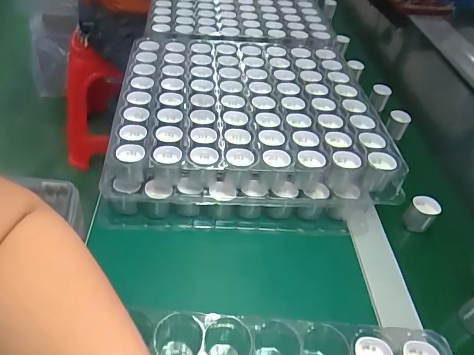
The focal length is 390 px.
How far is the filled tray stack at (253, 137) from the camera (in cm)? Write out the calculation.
Opposite edges: (104, 159), (408, 169)
Physical span ≈ 41.9 cm
Apparent span = √((408 - 104)² + (169 - 159)²) = 304 px
Depth = focal length × physical span / apparent span = 390 × 41.9 / 304 = 53.8 cm
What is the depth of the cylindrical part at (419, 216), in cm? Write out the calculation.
Opposite edges: (433, 198), (407, 230)
Physical span ≈ 5.0 cm
Apparent span = √((433 - 407)² + (230 - 198)²) = 41 px
Depth = focal length × physical span / apparent span = 390 × 5.0 / 41 = 47.6 cm
